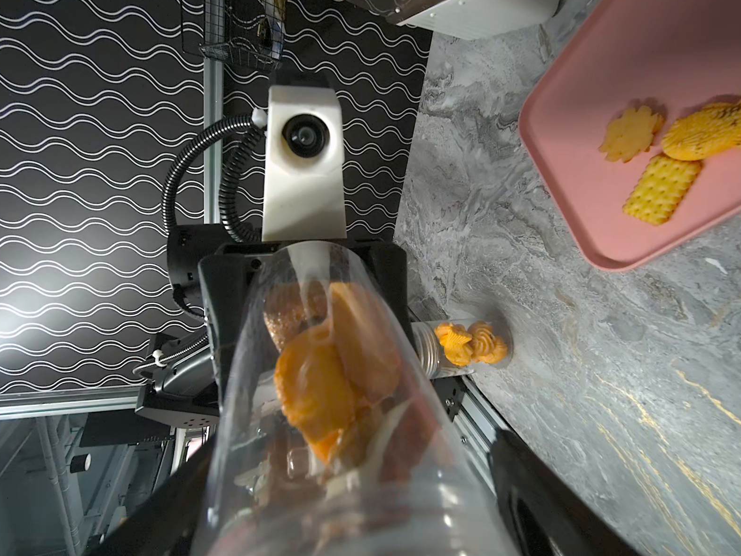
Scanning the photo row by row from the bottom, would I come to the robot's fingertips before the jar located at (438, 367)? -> Yes.
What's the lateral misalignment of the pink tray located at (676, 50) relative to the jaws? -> 24.4 centimeters right.
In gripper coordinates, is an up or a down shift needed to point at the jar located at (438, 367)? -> Down.
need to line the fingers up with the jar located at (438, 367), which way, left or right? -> Right.
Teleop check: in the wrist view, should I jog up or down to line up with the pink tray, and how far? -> 12.2 centimeters up.
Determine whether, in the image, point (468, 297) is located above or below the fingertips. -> Above.
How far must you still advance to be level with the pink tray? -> 23.3 centimeters.
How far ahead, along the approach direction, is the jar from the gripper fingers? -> 22.1 centimeters.
